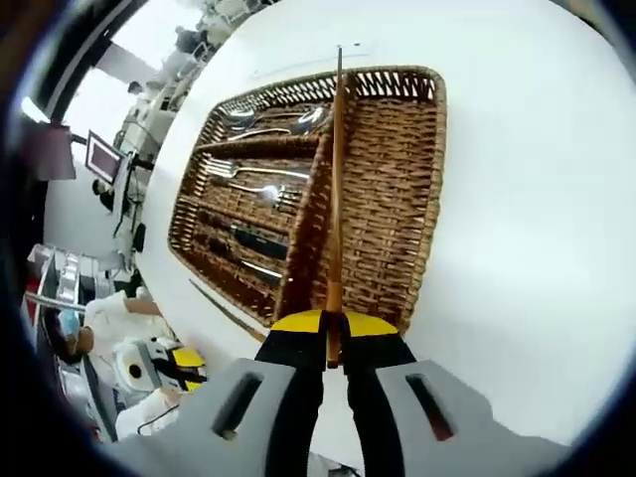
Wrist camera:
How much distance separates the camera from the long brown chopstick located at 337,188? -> 11.9 centimeters
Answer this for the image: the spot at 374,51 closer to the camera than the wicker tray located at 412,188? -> no
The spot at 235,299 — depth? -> 17.2 centimeters
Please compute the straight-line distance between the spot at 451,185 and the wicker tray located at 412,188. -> 3.5 centimeters
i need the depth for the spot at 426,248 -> 11.2 centimeters
